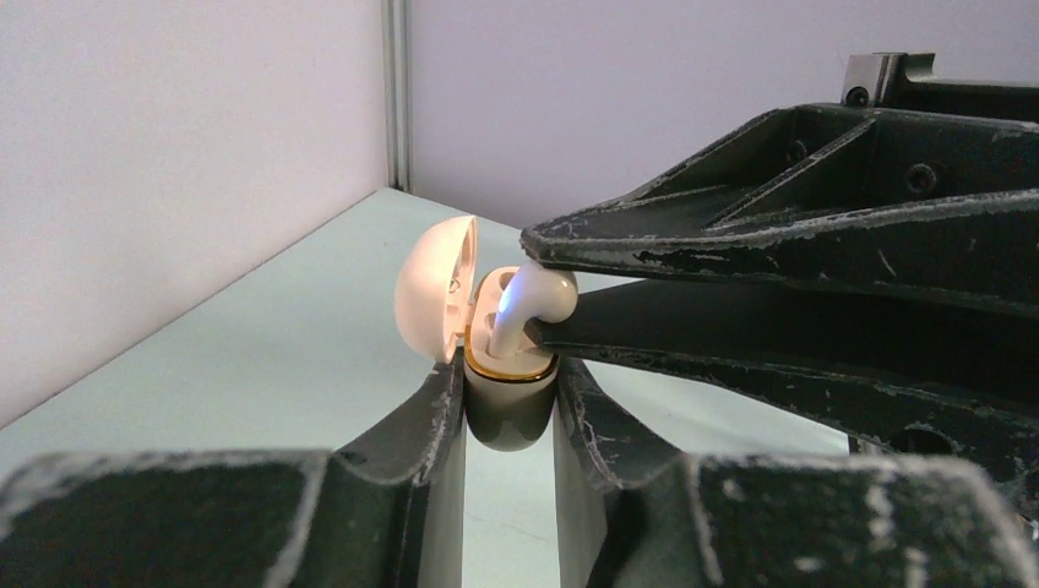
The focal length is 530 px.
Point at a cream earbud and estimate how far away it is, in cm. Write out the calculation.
Pixel: (539, 297)
Opposite edges: (499, 305), (557, 322)
Size in the image = √((557 - 499)² + (322 - 305)²) = 60 px
True size ≈ 1.4 cm
Distance from the camera = focal length · true size / size in the image = 530 · 1.4 / 60 = 12.4 cm
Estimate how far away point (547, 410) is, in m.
0.125
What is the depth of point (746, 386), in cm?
10.8
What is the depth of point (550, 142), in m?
0.774
